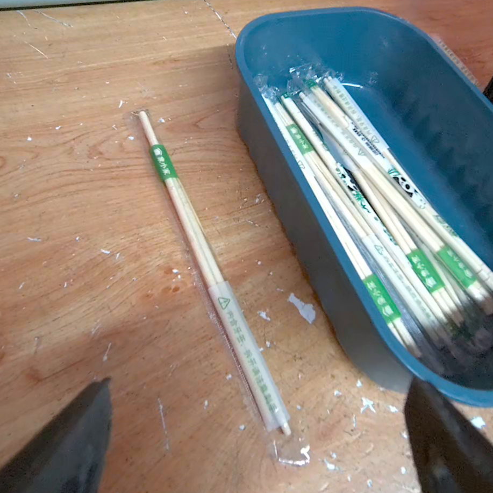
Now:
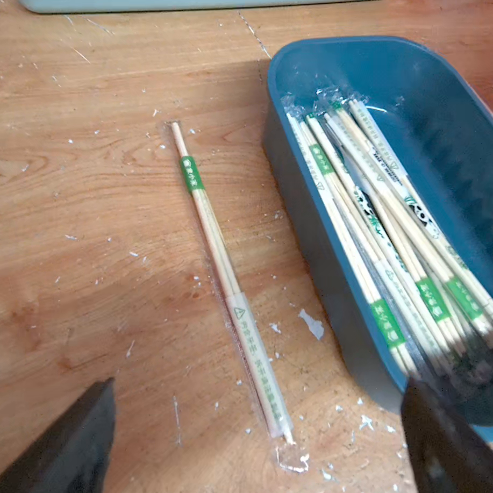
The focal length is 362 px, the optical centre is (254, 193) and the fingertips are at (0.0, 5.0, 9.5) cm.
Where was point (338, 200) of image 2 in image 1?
[320, 178]
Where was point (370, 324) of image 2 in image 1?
[365, 300]
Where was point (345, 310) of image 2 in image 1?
[337, 289]
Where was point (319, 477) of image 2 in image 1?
[322, 468]
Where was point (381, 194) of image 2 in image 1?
[363, 169]
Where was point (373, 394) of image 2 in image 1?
[373, 375]
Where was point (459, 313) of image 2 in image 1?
[453, 282]
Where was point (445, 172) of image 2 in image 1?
[427, 143]
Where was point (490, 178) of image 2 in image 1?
[473, 144]
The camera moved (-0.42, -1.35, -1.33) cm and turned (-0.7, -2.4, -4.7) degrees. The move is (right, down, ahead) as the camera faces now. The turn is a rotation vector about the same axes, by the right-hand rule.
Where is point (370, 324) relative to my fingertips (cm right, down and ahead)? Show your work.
In image 1: (365, 300)
Lens distortion: small, but non-square pixels can throw off triangulation
Depth by eye ≈ 17.1 cm
Right of the camera ≈ 5.5 cm
Down from the camera ≈ 5.8 cm
From the fingertips = (right, down, depth) - fingertips = (5.5, 5.8, 17.1) - (0.0, 5.0, 9.5) = (5.5, 0.8, 7.6) cm
Between the fingers? no
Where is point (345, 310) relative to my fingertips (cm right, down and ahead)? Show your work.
In image 1: (337, 289)
Lens distortion: small, but non-square pixels can throw off triangulation
Depth by eye ≈ 19.7 cm
Right of the camera ≈ 5.0 cm
Down from the camera ≈ 6.0 cm
From the fingertips = (right, down, depth) - fingertips = (5.0, 6.0, 19.7) - (0.0, 5.0, 9.5) = (5.0, 1.0, 10.2) cm
Between the fingers? no
